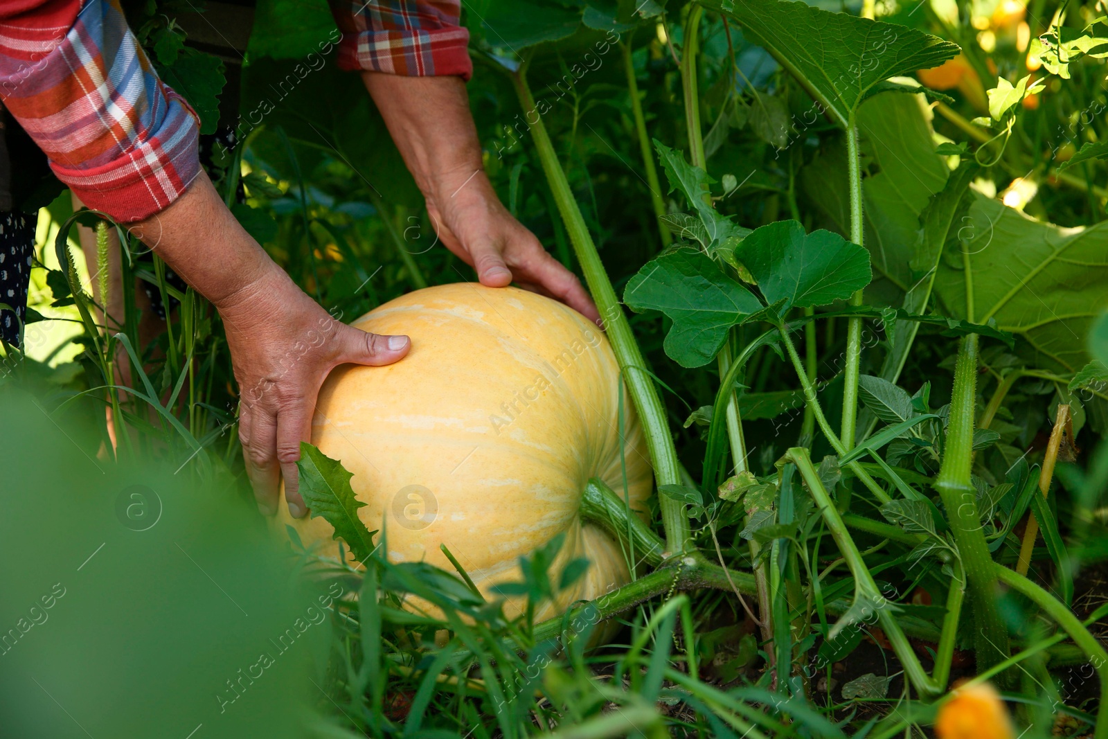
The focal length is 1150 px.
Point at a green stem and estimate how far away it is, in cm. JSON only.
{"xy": [615, 328], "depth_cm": 90.5}
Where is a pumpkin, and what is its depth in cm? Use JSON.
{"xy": [485, 435], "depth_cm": 80.4}
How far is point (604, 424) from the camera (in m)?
0.88
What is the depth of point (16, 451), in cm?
51.7
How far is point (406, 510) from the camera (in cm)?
78.6
